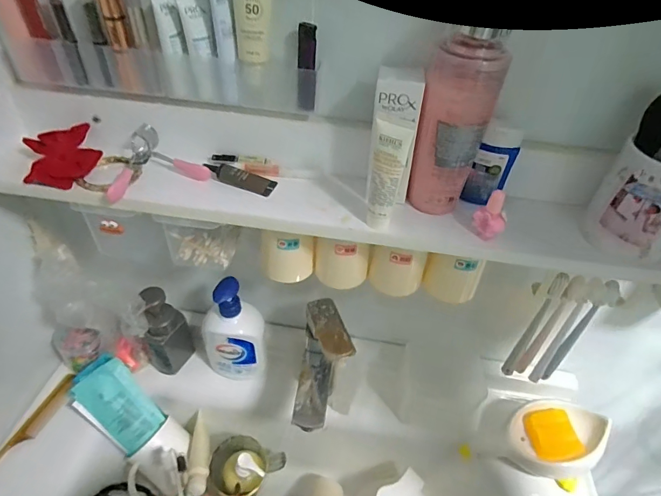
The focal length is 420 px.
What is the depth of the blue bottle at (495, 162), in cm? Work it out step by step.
Edge pixels: (508, 125), (476, 205)
Real span ≈ 8.6 cm
Span in pixels = sqrt((508 - 476)^2 + (205 - 125)^2) = 86 px
Distance = focal length * real span / span in pixels = 420 * 8.6 / 86 = 42.0 cm
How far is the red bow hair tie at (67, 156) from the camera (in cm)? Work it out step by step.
Edge pixels: (32, 151), (102, 151)
Real span ≈ 7.3 cm
Span in pixels = 102 - 32 = 70 px
Distance = focal length * real span / span in pixels = 420 * 7.3 / 70 = 43.8 cm
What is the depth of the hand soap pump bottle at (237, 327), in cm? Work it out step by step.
Edge pixels: (233, 276), (233, 379)
Real span ≈ 14.8 cm
Span in pixels = 379 - 276 = 103 px
Distance = focal length * real span / span in pixels = 420 * 14.8 / 103 = 60.3 cm
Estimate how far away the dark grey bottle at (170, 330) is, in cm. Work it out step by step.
Edge pixels: (143, 288), (177, 372)
Real span ≈ 13.2 cm
Span in pixels = sqrt((177 - 143)^2 + (372 - 288)^2) = 91 px
Distance = focal length * real span / span in pixels = 420 * 13.2 / 91 = 60.9 cm
